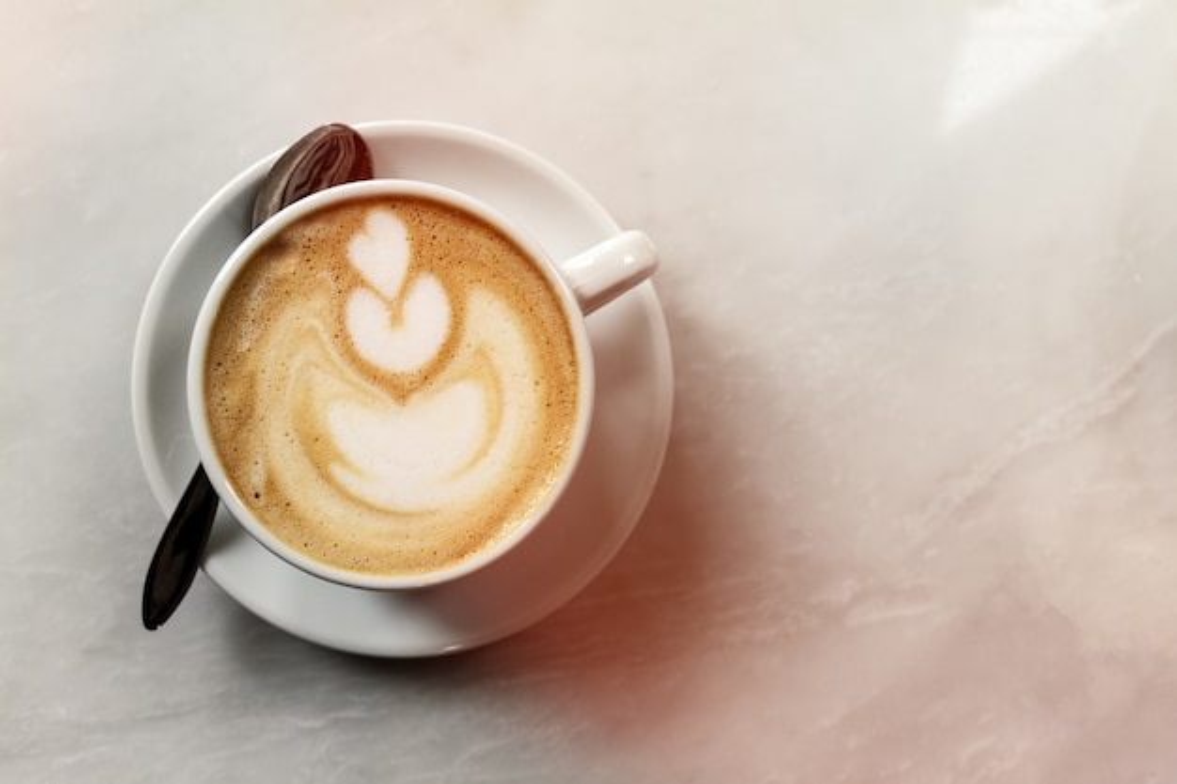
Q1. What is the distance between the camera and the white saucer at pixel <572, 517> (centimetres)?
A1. Looks like 45.6 centimetres.

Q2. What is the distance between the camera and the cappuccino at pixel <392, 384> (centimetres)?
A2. Looks like 42.0 centimetres.

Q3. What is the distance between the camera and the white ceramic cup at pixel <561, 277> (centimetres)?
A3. Looks like 41.8 centimetres.

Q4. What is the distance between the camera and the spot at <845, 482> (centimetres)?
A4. Looks like 48.9 centimetres.

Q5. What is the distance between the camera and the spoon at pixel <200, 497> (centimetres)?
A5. Looks like 43.6 centimetres.

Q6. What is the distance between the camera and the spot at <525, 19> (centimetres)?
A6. Looks like 49.1 centimetres.

